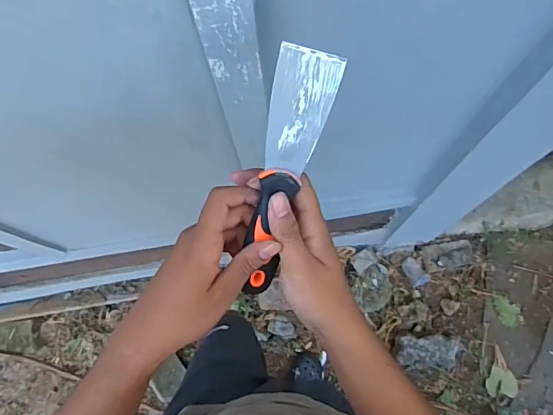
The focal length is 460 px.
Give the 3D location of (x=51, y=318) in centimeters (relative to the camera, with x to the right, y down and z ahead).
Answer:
(-71.4, 35.3, 151.9)

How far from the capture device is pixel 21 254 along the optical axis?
1064mm

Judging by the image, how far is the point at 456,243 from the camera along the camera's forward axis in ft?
5.15

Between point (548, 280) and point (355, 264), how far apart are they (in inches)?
28.97

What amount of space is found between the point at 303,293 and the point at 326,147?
582 millimetres

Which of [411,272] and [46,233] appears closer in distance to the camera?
[46,233]

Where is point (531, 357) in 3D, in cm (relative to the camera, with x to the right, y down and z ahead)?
(88.8, 52.1, 155.8)

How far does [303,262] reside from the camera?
1.212 feet

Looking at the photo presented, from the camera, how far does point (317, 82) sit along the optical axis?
1.148 feet

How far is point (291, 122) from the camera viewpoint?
0.36m

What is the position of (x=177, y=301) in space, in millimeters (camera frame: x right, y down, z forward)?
(-76, 73, 362)

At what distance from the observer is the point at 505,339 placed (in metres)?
1.55

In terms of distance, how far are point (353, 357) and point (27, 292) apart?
4.451ft

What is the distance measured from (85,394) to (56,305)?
1.26 meters

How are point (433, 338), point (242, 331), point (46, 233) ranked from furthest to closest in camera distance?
point (433, 338) → point (242, 331) → point (46, 233)

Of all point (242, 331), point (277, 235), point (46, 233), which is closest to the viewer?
point (277, 235)

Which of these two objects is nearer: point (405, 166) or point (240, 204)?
point (240, 204)

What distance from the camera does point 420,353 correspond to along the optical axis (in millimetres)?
1487

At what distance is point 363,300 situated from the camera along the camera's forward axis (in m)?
1.53

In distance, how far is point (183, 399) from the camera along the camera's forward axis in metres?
0.72

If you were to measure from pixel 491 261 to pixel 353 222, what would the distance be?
2.036 feet

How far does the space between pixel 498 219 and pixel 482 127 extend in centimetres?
103.2
